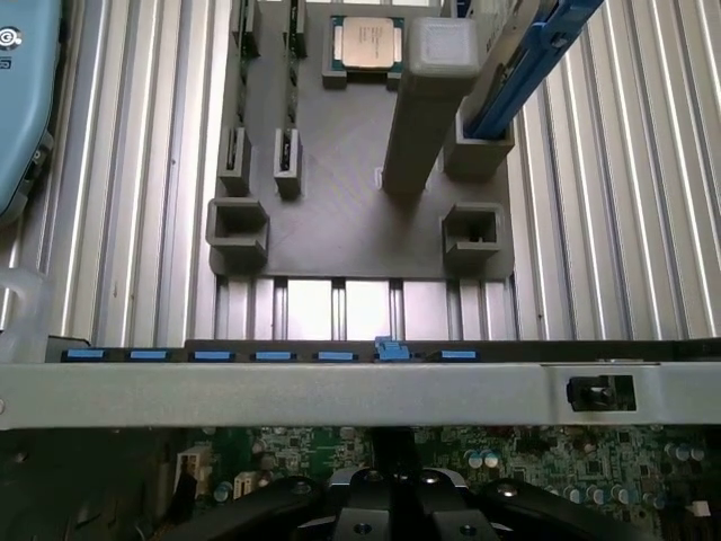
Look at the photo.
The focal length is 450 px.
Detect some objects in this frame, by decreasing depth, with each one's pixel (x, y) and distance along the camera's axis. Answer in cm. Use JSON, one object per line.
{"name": "CPU processor chip", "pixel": [367, 43], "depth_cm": 32.3}
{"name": "green circuit board", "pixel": [634, 475], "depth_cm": 26.2}
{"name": "blue plastic part", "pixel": [544, 43], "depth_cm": 20.3}
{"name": "blue plastic part", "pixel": [388, 349], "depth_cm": 15.6}
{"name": "clear plastic part", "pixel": [25, 338], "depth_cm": 14.8}
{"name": "blue plastic part", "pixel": [212, 355], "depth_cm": 14.4}
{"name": "blue plastic part", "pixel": [147, 355], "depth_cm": 14.2}
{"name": "blue plastic part", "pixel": [82, 353], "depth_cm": 14.1}
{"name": "metal server chassis", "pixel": [385, 382], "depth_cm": 12.2}

